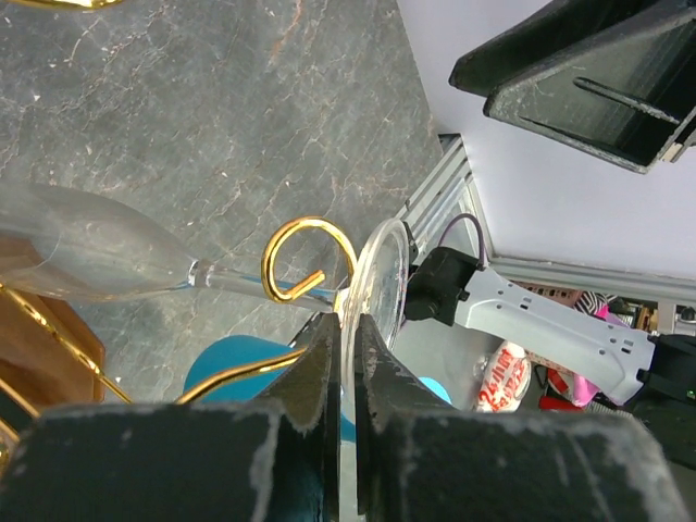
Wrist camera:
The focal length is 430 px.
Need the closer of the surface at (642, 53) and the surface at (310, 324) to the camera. the surface at (642, 53)
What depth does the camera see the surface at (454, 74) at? 0.200m
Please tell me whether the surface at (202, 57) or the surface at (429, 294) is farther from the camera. the surface at (429, 294)
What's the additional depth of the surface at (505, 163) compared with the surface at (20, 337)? 0.439m
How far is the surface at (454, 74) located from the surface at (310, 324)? 0.362m
